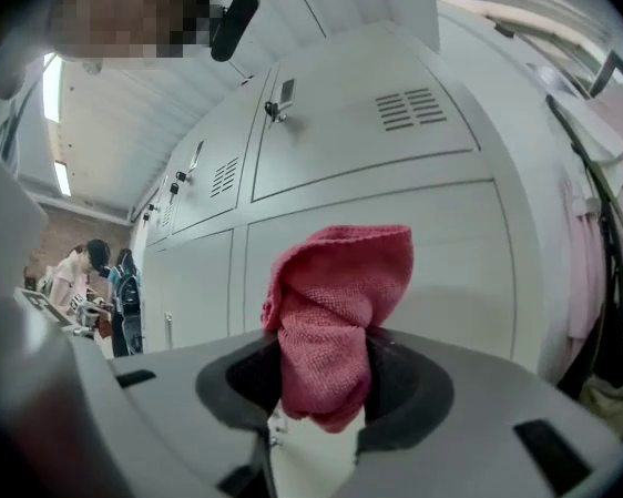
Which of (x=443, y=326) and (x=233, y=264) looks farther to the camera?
(x=233, y=264)

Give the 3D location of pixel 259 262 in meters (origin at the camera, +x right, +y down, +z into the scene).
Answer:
(-0.058, 0.015, 0.185)

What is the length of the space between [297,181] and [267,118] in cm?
17.5

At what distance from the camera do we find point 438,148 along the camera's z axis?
11.4cm

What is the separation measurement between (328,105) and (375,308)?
0.815 feet

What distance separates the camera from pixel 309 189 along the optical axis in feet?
0.56

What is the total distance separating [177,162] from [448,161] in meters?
0.75

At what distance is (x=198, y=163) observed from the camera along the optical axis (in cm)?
35.0

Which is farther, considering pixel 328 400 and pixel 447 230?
pixel 447 230

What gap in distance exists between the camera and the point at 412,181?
122mm

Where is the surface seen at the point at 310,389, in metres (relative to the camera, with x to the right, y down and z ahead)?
(-0.001, 0.071, 0.070)

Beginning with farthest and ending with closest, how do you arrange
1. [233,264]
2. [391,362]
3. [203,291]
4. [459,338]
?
[203,291] > [233,264] > [459,338] > [391,362]

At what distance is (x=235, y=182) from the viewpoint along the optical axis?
0.24m

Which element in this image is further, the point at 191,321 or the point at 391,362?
the point at 191,321

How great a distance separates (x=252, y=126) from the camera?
26.1 cm

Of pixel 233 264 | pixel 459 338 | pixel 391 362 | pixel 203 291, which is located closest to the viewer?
pixel 391 362

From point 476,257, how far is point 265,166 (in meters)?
0.25

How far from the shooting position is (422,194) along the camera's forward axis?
0.12 metres

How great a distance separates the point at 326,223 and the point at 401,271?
3.38 inches

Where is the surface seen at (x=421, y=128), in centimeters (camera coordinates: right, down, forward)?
(10.7, -12.0, 12.3)

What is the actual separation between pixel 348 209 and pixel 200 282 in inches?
9.76

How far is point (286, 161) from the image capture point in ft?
0.65

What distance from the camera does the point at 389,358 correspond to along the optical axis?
2.53 inches
